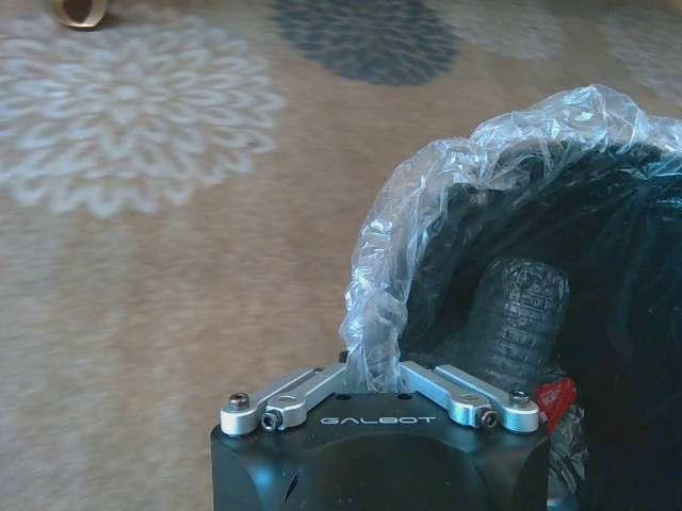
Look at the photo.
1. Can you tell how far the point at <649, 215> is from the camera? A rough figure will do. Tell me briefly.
The point at <649, 215> appears at a camera distance of 21cm.
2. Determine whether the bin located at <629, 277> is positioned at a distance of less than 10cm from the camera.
no
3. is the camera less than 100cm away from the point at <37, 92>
yes
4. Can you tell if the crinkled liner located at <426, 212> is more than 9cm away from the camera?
yes
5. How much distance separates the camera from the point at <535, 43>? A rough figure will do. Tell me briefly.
The point at <535, 43> sits 93cm from the camera.
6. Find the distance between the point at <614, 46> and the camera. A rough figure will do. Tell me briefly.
From where the picture was taken, the point at <614, 46> is about 100cm away.
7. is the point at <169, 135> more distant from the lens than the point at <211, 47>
no
